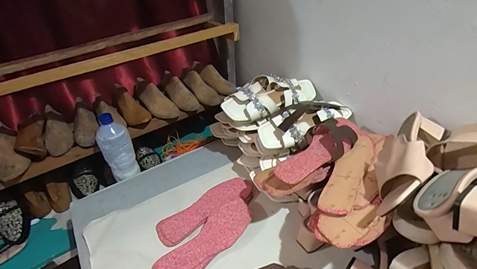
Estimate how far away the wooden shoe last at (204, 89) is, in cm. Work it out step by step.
Edge pixels: (182, 69), (220, 103)
Physical size ≈ 18.3 cm
Size in pixels = √((220 - 182)² + (103 - 69)²) = 51 px
Focal length ≈ 270 px
Depth = focal length · physical size / size in pixels = 270 · 18.3 / 51 = 96.9 cm
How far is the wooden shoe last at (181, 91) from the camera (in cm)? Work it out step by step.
Edge pixels: (164, 75), (197, 110)
Physical size ≈ 17.0 cm
Size in pixels = √((197 - 164)² + (110 - 75)²) = 48 px
Depth = focal length · physical size / size in pixels = 270 · 17.0 / 48 = 95.6 cm
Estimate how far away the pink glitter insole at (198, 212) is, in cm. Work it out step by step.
Edge pixels: (158, 237), (251, 183)
Physical size ≈ 26.1 cm
Size in pixels = √((251 - 158)² + (237 - 183)²) = 108 px
Depth = focal length · physical size / size in pixels = 270 · 26.1 / 108 = 65.2 cm
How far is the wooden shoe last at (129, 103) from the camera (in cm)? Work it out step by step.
Edge pixels: (114, 84), (150, 120)
Physical size ≈ 17.1 cm
Size in pixels = √((150 - 114)² + (120 - 84)²) = 51 px
Depth = focal length · physical size / size in pixels = 270 · 17.1 / 51 = 90.5 cm
